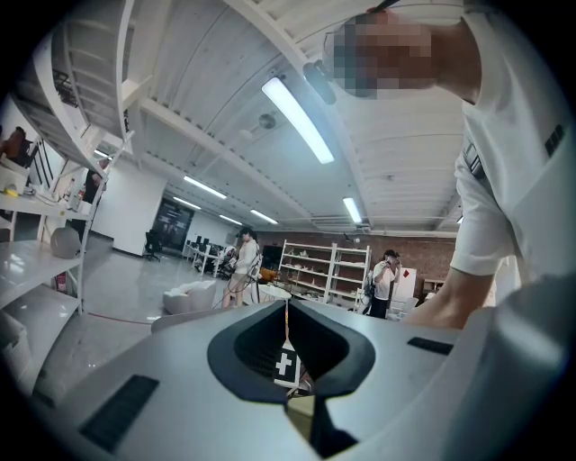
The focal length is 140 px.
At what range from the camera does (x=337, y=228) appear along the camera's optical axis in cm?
453.9

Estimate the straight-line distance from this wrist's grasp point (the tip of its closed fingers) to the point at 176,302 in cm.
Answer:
221.6

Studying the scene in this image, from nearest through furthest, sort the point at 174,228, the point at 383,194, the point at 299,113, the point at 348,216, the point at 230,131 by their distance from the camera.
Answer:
1. the point at 299,113
2. the point at 230,131
3. the point at 383,194
4. the point at 348,216
5. the point at 174,228

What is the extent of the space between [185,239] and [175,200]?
1.673 m

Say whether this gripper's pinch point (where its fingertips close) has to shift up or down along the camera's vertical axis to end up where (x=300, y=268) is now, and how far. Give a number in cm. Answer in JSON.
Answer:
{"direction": "down", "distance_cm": 118.7}

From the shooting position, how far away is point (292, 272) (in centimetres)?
499.6

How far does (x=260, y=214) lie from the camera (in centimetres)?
474.9

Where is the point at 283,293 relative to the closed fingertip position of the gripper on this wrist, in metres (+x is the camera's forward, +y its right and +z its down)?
(1.993, -0.066, 0.896)

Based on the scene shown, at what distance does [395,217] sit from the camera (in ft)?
10.915

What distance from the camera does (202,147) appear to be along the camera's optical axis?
232.4 cm

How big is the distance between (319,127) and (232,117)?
1.328 m

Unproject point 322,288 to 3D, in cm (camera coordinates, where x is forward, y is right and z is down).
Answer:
(414.1, 115.7, 174.5)

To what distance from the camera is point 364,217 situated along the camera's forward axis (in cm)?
366.0

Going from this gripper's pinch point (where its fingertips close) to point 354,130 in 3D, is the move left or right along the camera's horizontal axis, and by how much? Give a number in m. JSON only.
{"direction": "right", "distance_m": 0.908}

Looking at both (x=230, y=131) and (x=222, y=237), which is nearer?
(x=230, y=131)

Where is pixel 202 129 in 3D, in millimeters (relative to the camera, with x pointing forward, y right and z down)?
(1859, -1501, -1893)

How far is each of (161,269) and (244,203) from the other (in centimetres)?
358.1

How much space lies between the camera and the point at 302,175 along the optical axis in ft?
9.195

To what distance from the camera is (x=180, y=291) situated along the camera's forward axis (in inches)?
70.60

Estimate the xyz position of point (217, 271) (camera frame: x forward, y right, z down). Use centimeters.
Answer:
(501.2, -276.5, 148.1)

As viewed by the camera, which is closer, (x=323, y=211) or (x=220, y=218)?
(x=323, y=211)

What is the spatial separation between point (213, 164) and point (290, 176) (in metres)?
1.897

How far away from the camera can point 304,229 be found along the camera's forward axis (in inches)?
205.88

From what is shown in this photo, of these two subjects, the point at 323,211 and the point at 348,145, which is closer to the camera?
the point at 348,145

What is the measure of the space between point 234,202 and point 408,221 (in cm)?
585.2

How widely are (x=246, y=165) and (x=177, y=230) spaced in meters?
4.435

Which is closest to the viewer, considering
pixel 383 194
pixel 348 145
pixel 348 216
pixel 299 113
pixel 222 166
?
pixel 299 113
